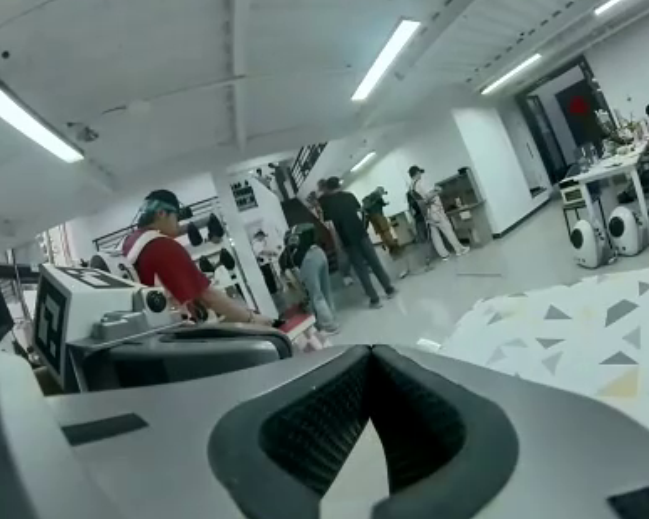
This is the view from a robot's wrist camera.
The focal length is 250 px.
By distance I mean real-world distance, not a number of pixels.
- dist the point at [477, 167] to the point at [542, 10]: 266 cm
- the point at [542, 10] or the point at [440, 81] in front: The point at [542, 10]
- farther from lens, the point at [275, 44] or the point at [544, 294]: The point at [275, 44]
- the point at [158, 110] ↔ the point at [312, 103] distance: 198 cm
